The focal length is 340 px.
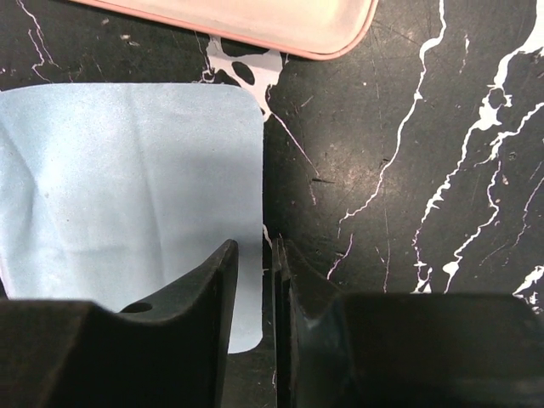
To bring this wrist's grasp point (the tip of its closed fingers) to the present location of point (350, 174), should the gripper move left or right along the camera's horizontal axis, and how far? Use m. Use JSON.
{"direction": "right", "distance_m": 0.040}

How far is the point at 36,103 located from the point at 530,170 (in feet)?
0.65

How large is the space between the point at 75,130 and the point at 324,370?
0.13m

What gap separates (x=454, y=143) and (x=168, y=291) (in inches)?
4.64

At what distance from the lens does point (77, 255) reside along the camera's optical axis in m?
0.15

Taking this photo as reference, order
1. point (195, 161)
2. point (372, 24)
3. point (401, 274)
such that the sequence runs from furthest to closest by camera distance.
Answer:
point (401, 274) > point (195, 161) > point (372, 24)

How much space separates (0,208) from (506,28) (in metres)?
0.21

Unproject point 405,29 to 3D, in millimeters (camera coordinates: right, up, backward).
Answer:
(46, 61, -114)

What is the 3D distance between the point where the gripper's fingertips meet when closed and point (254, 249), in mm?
4

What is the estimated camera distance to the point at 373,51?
0.12 metres

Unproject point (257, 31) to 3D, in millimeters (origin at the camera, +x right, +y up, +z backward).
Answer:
(-5, 56, -105)

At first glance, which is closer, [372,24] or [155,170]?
[372,24]

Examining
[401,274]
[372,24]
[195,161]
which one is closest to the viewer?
[372,24]

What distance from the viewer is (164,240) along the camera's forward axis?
0.15 m

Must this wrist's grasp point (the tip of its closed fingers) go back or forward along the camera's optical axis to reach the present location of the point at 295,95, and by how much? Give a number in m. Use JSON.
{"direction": "back", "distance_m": 0.025}

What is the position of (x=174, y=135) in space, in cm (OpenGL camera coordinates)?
(-3.9, 2.8, -13.1)

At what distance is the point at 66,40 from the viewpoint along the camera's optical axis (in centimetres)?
11.7

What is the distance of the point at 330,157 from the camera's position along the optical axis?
0.13m

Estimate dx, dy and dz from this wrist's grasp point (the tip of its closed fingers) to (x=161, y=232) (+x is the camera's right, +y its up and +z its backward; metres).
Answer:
(-0.042, 0.005, 0.000)

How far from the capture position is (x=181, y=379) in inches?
2.38

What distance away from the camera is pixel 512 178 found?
0.14 m

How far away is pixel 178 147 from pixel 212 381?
8.7cm

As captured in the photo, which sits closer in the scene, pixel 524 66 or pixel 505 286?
pixel 524 66

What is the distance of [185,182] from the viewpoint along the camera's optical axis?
139 mm

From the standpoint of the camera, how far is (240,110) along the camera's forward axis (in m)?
0.13

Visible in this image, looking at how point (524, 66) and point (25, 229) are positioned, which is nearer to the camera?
point (524, 66)
